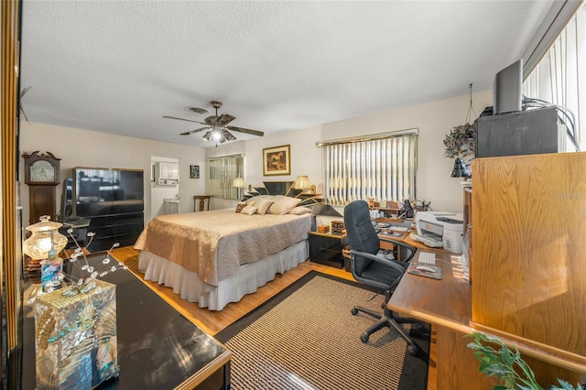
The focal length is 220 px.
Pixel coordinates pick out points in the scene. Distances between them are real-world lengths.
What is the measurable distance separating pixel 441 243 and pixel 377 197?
4.68 feet

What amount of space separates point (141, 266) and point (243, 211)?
1.70 meters

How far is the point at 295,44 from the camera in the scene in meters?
1.74

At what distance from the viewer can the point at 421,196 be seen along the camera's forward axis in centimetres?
307

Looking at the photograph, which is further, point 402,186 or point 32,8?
point 402,186

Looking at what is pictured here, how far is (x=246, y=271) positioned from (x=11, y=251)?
2.22m

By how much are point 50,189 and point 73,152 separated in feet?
2.71

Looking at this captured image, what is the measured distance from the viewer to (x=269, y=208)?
3977mm

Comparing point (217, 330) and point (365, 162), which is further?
point (365, 162)

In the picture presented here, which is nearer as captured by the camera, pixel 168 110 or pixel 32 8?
pixel 32 8

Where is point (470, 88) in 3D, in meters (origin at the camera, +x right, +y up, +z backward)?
(2.05, 1.24, -2.54)

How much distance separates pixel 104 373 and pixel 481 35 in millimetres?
2763

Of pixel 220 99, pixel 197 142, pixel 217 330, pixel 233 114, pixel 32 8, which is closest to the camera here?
pixel 32 8

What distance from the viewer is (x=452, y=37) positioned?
5.42ft

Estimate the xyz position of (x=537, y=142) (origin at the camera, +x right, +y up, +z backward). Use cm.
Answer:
(99, 21, -88)

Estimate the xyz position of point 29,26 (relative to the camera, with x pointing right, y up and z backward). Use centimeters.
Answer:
(-180, 115, -150)

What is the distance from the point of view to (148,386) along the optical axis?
1.99ft

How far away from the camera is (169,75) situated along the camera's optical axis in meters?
2.20

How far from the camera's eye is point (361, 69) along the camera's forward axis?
2.11 m

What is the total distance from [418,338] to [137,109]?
14.2ft

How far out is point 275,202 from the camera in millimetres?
4012

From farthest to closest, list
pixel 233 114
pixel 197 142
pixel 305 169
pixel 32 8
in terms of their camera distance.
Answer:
pixel 197 142, pixel 305 169, pixel 233 114, pixel 32 8

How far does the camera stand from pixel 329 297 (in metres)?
2.55
